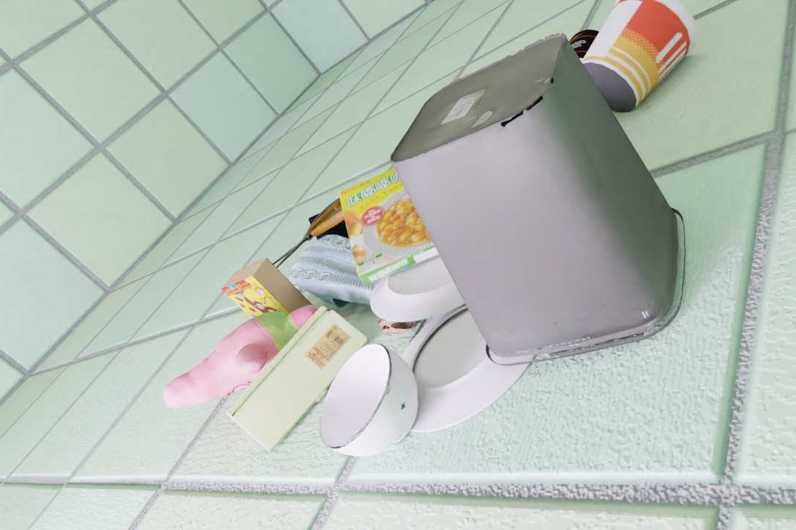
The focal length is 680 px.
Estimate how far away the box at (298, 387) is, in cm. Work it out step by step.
Opposite edges: (348, 321), (246, 432)
True span ~ 19.8 cm
Span in pixels = sqrt((348 - 246)**2 + (432 - 321)**2) = 151 px
Depth = focal length * true span / span in pixels = 680 * 19.8 / 151 = 89.2 cm
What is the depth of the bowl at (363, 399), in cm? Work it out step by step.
Opposite edges: (369, 343), (369, 456)
True span ~ 11.4 cm
Span in pixels = 456 - 343 = 113 px
Depth = focal length * true span / span in pixels = 680 * 11.4 / 113 = 68.6 cm
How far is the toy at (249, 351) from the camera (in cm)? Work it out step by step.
Opposite edges: (180, 408), (306, 305)
True span ~ 22.8 cm
Span in pixels = sqrt((306 - 180)**2 + (408 - 305)**2) = 163 px
Depth = focal length * true span / span in pixels = 680 * 22.8 / 163 = 95.1 cm
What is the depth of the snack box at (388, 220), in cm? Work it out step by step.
Opposite edges: (361, 182), (400, 270)
True span ~ 13.0 cm
Span in pixels = sqrt((400 - 361)**2 + (270 - 182)**2) = 96 px
Depth = focal length * true span / span in pixels = 680 * 13.0 / 96 = 92.1 cm
